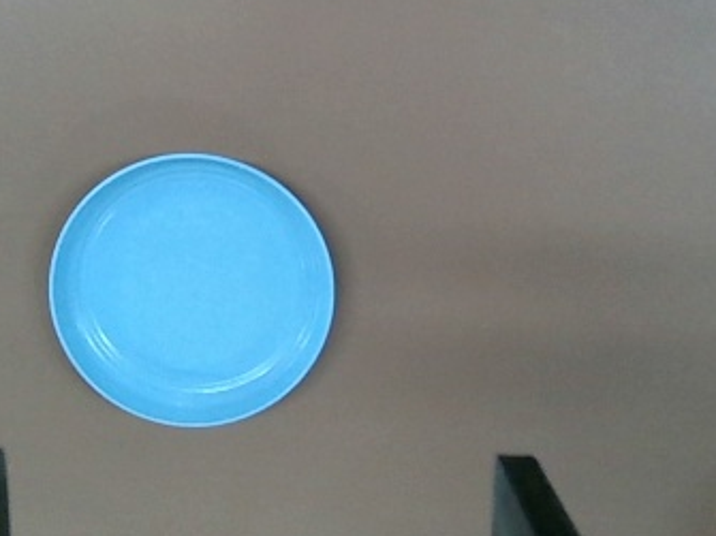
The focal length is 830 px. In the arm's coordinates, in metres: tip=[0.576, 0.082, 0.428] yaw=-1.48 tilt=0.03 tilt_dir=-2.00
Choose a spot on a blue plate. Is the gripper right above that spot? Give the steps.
Blue plate: at (191, 265)
Going straight down, the gripper lands at: (277, 183)
Gap right in the picture ≈ -0.064 m
Gap up in the picture ≈ -0.060 m
Picture right, in the arm's axes = (cos(yaw), sin(yaw)) = (cos(-1.48), sin(-1.48)) = (0.091, -0.996)
Picture up, in the arm's axes = (-sin(yaw), cos(yaw)) = (0.996, 0.091)
Move = gap right · picture right + gap up · picture up = -0.064 · (0.091, -0.996) + (-0.060) · (0.996, 0.091) = (-0.066, 0.058) m
Goal = tip + move = (0.576, 0.082) + (-0.066, 0.058) = (0.510, 0.140) m
Distance to move = √((-0.066)² + 0.058²) = 0.088 m
Lined up (within 0.02 m)? 0.088 ≥ 0.02, so no
